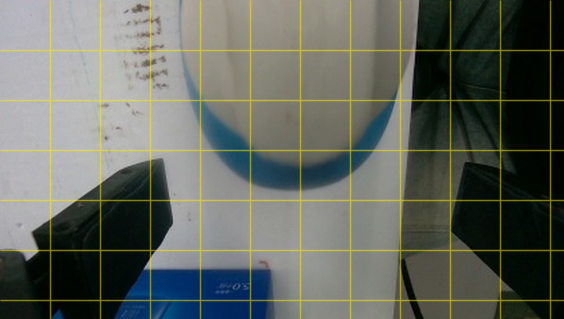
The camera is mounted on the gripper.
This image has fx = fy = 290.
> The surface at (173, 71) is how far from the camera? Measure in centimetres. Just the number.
26.2
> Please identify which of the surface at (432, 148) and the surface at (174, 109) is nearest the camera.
surface at (174, 109)
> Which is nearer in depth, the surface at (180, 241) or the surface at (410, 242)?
surface at (180, 241)
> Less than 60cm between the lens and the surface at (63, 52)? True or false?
true
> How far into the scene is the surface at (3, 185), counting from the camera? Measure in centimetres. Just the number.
29.8
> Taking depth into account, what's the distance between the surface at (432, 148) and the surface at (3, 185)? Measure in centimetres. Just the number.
52.4
